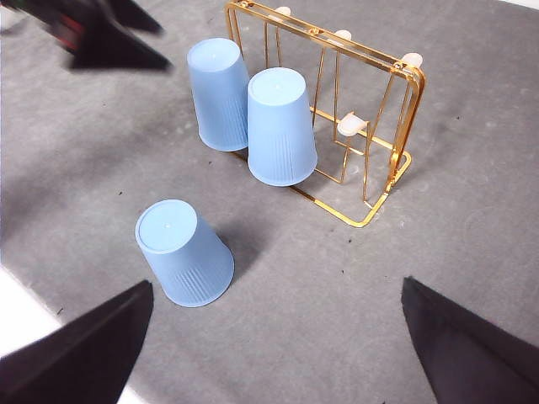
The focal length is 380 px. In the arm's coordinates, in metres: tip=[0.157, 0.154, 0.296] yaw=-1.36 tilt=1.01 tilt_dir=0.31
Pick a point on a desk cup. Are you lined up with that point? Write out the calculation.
Desk cup: pixel (184, 255)
Where the gripper would land if lowered vertically: below the picture
Gap right in the picture ≈ -0.109 m
Gap up in the picture ≈ 0.109 m
Picture right, in the arm's axes = (cos(yaw), sin(yaw)) = (cos(-1.36), sin(-1.36)) = (0.209, -0.978)
Picture up, in the arm's axes = (-sin(yaw), cos(yaw)) = (0.978, 0.209)
Move = gap right × picture right + gap up × picture up = -0.109 × (0.209, -0.978) + 0.109 × (0.978, 0.209) = (0.084, 0.129) m
New position = tip + move = (0.157, 0.154) + (0.084, 0.129) = (0.241, 0.283) m
Length of the move = √(0.084² + 0.129²) = 0.154 m
Lined up (within 0.02 m)? 0.154 ≥ 0.02, so no
